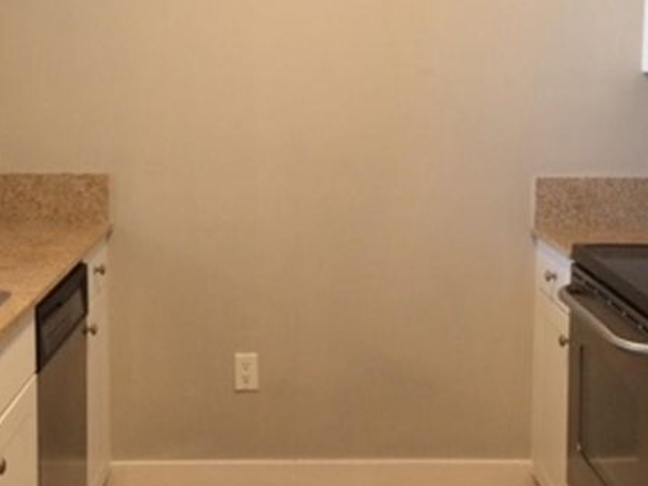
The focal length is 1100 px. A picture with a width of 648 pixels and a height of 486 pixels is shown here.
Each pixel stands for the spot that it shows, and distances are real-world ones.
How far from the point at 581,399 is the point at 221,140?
1.32 m

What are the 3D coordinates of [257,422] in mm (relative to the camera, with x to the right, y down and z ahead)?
(-212, 573, 3556)

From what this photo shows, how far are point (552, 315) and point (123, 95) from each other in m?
1.45

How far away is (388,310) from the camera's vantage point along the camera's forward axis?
351cm

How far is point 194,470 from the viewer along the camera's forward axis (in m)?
3.55

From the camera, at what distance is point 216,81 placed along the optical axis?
335 cm

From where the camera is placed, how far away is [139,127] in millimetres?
3370

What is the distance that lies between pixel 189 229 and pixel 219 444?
0.70 meters

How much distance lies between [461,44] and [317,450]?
137cm

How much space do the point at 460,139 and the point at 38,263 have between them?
1.38 m

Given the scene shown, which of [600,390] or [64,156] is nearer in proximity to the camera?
[600,390]

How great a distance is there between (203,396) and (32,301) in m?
1.28

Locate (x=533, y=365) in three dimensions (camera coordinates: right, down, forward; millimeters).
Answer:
(667, 389, 3532)

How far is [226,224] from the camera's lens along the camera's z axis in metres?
3.44

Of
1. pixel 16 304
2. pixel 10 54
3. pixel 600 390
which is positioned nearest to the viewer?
pixel 16 304

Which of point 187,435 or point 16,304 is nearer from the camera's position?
point 16,304

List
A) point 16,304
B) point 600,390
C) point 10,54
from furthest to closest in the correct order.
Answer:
point 10,54, point 600,390, point 16,304

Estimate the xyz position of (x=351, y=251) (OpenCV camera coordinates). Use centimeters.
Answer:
(8, 3, 347)

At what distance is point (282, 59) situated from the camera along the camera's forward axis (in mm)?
3348

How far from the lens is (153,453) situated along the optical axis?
3.56m

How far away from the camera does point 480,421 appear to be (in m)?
3.57

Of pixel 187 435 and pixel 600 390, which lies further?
pixel 187 435

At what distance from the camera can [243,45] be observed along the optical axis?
3.34 m
